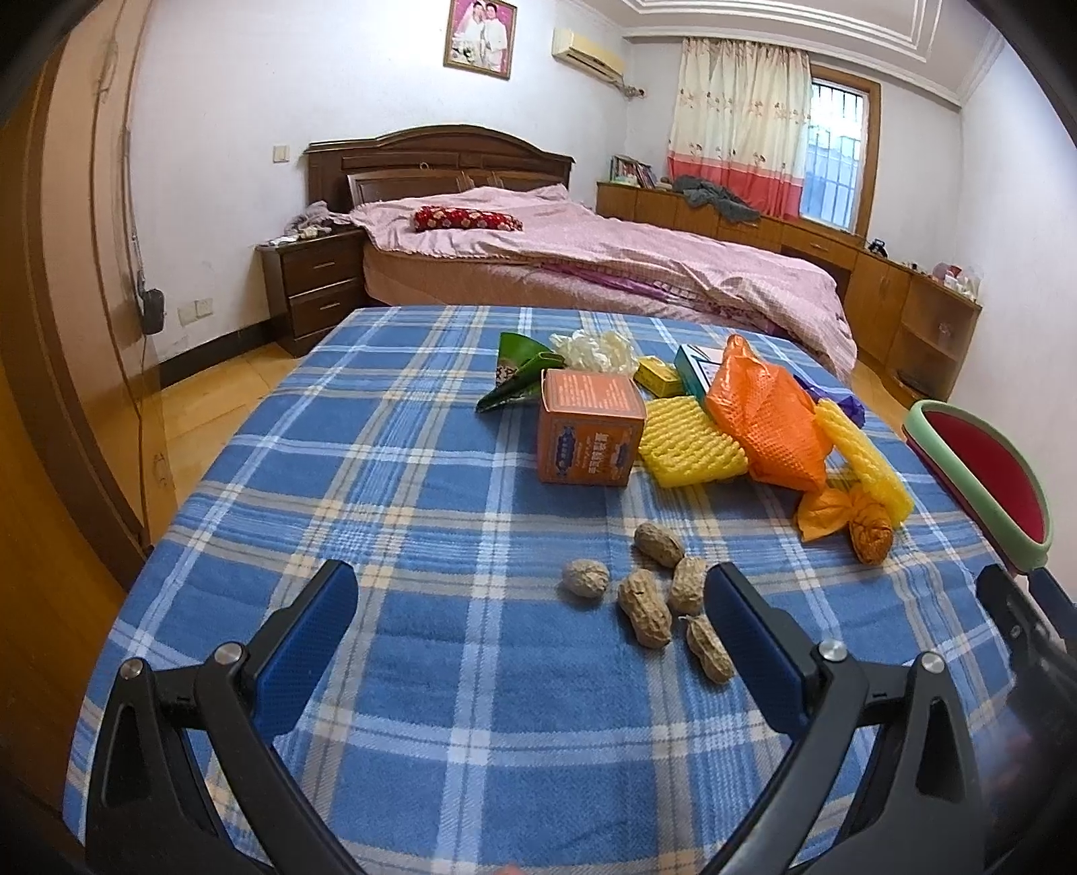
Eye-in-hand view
Of the dark nightstand near (316, 284) and the orange box near (592, 417), the more remote from the camera is the dark nightstand.
The orange box near (592, 417) has a width of 1.9 inches.
